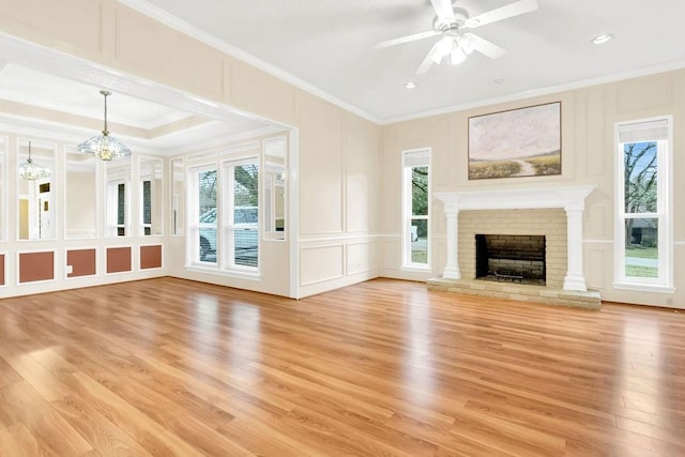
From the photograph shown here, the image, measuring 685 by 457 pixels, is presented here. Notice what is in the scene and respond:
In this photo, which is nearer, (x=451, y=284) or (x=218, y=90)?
(x=218, y=90)

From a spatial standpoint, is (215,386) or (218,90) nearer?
(215,386)

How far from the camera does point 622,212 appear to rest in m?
4.70

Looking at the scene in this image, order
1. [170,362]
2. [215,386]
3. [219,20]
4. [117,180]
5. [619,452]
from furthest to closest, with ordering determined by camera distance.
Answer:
[117,180], [219,20], [170,362], [215,386], [619,452]

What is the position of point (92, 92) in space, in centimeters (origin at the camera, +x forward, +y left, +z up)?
(483, 345, 188)

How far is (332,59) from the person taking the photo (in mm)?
4164

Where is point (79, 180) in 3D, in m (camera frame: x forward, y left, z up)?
(6.17, 4.63, 0.85)

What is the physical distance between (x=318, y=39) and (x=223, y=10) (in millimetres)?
970

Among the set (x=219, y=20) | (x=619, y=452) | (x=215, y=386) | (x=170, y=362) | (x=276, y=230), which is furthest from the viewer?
(x=276, y=230)

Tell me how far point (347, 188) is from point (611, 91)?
3.93 m

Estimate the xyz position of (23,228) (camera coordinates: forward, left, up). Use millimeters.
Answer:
(5461, 4983, 0)

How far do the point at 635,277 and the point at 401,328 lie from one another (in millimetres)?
3437

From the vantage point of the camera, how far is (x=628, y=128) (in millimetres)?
4660

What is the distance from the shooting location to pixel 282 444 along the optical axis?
1.76m

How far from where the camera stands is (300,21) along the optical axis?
3.38 m

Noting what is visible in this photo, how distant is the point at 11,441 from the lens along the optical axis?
178 centimetres

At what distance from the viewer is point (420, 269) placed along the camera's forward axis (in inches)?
251

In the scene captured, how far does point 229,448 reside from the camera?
1721 millimetres

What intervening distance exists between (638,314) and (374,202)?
13.6 ft

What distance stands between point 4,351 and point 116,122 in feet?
14.5

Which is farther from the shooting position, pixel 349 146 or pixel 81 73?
pixel 349 146

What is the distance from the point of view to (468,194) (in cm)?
565

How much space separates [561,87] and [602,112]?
64 cm
